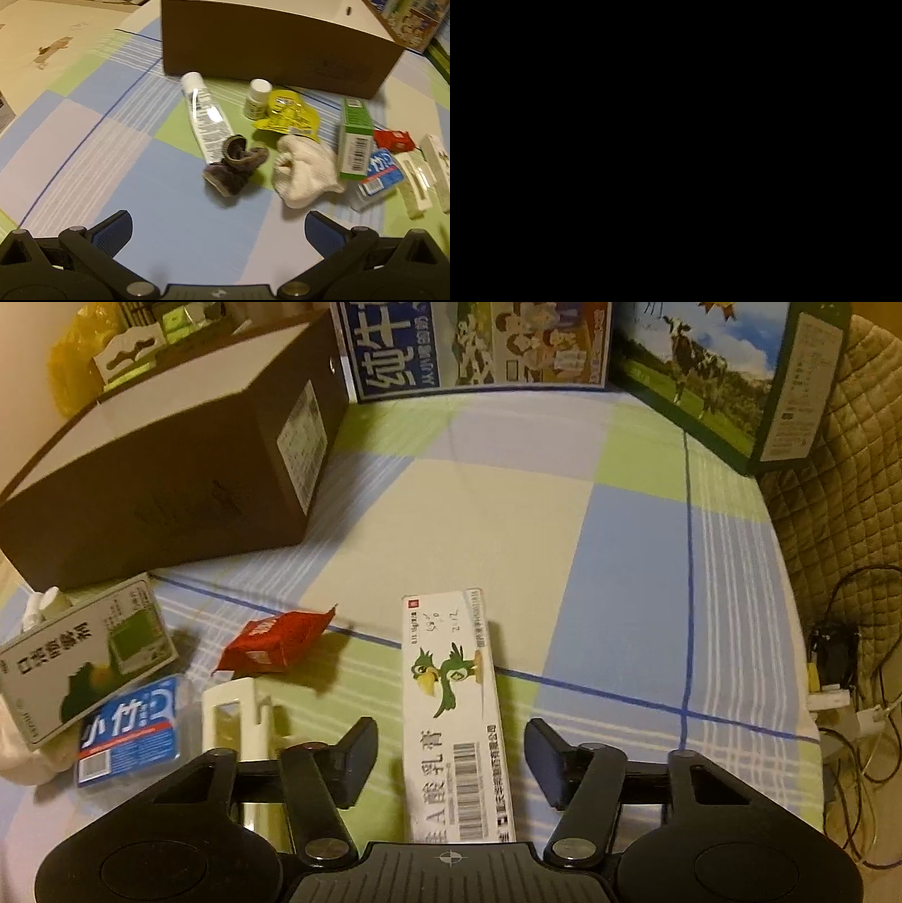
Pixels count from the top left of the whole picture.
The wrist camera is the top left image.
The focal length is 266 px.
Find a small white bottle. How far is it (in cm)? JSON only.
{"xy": [257, 97], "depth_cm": 30.5}
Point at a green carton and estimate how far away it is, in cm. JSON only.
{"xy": [355, 140], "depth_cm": 22.2}
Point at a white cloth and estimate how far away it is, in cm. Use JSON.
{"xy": [305, 172], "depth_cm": 23.5}
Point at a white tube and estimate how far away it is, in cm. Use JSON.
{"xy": [206, 117], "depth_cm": 30.7}
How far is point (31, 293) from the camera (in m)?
0.047
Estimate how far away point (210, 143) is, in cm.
29.3
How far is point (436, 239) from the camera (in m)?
0.255
